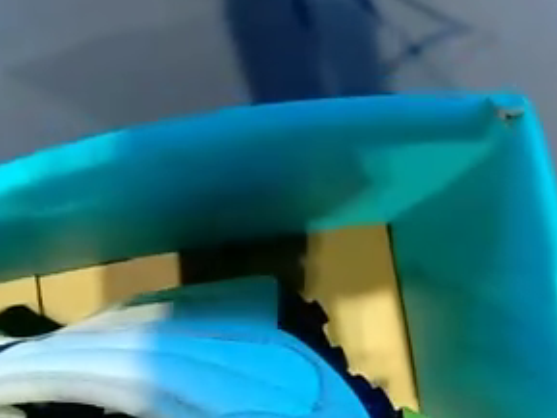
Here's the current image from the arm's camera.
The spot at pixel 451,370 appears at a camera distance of 158 mm.
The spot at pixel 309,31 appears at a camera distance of 255 mm.
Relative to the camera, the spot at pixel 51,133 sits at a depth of 240 mm.
